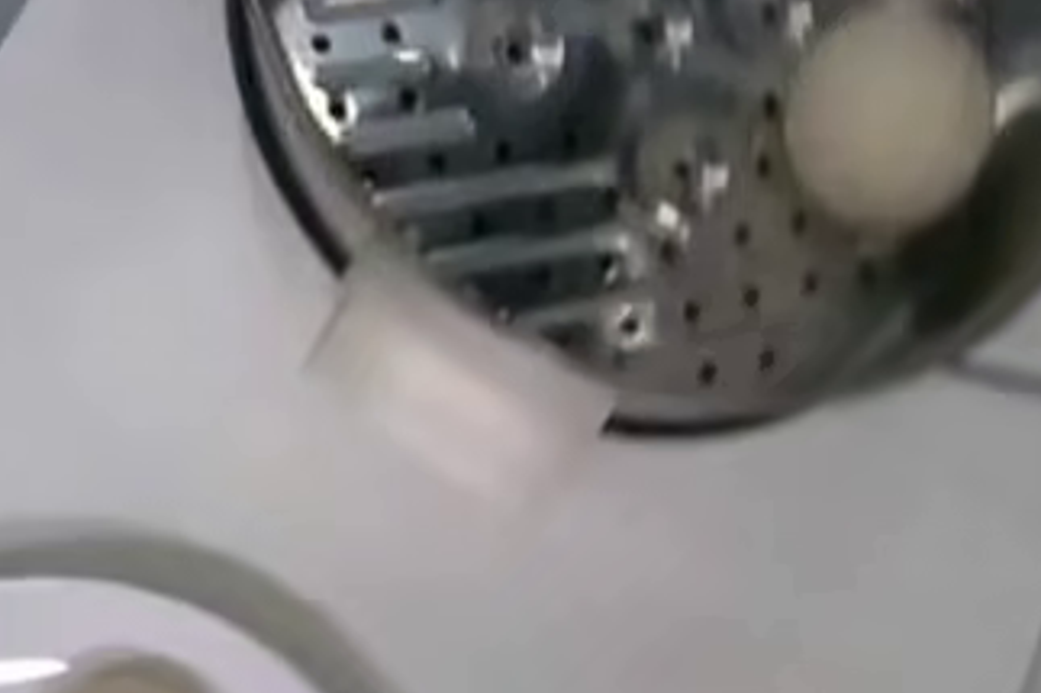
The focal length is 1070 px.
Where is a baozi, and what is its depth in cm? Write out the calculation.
Location: (887, 101)
Edges: (824, 33), (954, 201)
Span in pixels = sqrt((954 - 824)^2 + (201 - 33)^2) = 212 px
True span: about 7.5 cm
Depth = focal length * true span / span in pixels = 1070 * 7.5 / 212 = 37.9 cm
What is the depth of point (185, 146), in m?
0.487
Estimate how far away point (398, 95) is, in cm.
35.7
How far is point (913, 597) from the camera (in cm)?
53.7
